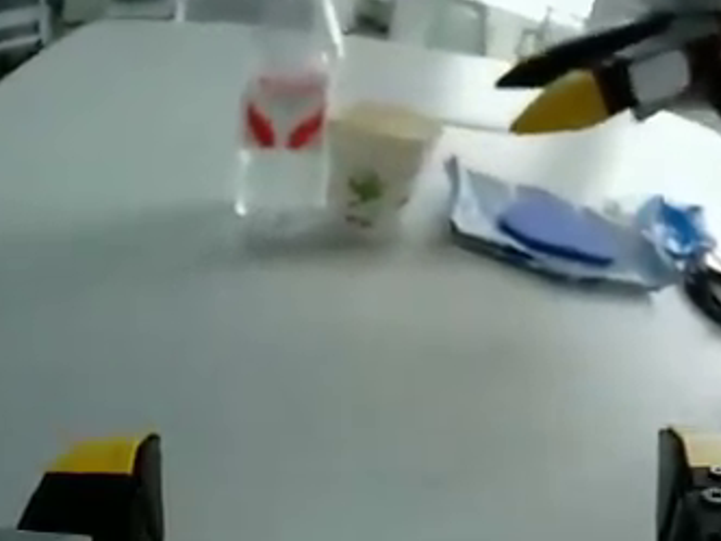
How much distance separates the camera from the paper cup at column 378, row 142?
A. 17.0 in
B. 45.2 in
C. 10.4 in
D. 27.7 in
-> C. 10.4 in
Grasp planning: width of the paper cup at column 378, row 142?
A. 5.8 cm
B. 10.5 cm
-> A. 5.8 cm
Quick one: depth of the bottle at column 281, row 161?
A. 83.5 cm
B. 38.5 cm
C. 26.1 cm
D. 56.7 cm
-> C. 26.1 cm
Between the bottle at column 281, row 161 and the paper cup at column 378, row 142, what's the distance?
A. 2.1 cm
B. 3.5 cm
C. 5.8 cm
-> C. 5.8 cm
